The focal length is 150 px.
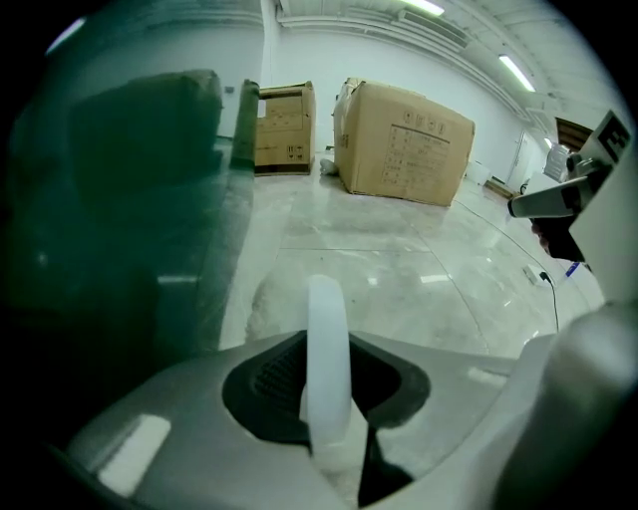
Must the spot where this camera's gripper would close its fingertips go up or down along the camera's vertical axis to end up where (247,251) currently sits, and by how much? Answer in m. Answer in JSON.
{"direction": "up", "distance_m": 0.063}

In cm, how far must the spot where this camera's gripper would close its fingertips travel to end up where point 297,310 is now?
12.2

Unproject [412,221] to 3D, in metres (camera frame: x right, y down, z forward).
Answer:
(0.320, -0.117, 0.459)

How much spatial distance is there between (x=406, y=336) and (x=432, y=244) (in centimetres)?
30.1

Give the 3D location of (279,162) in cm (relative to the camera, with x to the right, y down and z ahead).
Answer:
(-23.2, -55.4, 79.5)

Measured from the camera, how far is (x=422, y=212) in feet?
1.714

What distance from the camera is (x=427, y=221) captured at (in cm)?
46.9

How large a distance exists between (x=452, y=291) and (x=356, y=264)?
0.217 m

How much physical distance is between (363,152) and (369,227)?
31.8 centimetres

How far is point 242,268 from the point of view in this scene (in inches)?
10.99

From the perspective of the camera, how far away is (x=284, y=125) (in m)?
0.645

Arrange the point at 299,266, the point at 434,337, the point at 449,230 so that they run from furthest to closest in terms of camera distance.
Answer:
1. the point at 449,230
2. the point at 299,266
3. the point at 434,337

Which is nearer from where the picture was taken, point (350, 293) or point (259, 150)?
point (350, 293)

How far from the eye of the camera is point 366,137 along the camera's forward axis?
17.60 inches

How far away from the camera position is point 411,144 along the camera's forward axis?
44.0cm

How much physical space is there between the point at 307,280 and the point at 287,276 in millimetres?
38

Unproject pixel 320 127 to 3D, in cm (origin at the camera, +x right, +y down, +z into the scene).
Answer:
(2.7, -186.6, 179.6)

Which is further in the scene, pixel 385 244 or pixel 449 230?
pixel 449 230

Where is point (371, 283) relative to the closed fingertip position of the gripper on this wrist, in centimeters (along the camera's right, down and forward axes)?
(8.9, -0.2, 15.6)

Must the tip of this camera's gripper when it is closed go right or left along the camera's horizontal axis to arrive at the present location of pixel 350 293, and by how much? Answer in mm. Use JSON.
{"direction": "right", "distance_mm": 46}

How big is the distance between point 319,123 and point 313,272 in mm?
2623

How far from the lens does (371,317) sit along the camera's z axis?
0.217 m

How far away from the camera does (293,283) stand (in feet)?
0.852

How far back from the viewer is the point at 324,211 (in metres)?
0.469

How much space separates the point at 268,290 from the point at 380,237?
299 mm

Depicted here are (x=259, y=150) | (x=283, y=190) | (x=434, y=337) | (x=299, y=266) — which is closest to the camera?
(x=434, y=337)

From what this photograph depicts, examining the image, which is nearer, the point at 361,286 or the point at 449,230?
the point at 361,286
